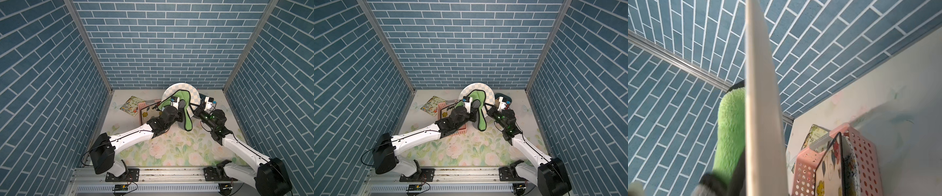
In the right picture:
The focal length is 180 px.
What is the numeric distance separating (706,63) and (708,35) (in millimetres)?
171

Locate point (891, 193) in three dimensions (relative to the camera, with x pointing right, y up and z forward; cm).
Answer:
(19.1, -16.2, 33.7)

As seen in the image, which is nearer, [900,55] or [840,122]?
[900,55]

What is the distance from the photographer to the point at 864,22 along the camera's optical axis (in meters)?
0.481

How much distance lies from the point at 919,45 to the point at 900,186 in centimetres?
29.9

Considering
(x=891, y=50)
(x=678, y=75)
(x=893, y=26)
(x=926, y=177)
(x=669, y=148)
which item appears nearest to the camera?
(x=926, y=177)

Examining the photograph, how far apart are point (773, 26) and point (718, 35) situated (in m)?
0.221

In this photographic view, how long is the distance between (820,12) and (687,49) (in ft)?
1.856

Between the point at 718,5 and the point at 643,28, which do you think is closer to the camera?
the point at 718,5

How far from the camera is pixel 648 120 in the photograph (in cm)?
66.7

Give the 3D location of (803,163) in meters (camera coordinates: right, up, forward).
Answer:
(0.052, -0.179, 0.533)

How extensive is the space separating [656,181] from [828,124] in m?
0.633

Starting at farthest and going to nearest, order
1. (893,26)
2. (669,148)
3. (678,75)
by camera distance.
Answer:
(678,75) → (669,148) → (893,26)

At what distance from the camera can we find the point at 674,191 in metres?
0.630

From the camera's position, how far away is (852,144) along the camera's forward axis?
34.6cm

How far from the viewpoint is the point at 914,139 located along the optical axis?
1.151ft

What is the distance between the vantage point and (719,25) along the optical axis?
600 millimetres

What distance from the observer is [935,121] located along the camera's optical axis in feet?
1.095

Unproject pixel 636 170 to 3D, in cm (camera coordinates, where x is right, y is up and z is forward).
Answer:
(-51.8, -23.4, 59.6)

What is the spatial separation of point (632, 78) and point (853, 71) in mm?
836

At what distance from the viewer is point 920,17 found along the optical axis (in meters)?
0.433

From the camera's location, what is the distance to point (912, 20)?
0.444 metres

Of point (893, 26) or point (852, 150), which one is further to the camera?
point (893, 26)
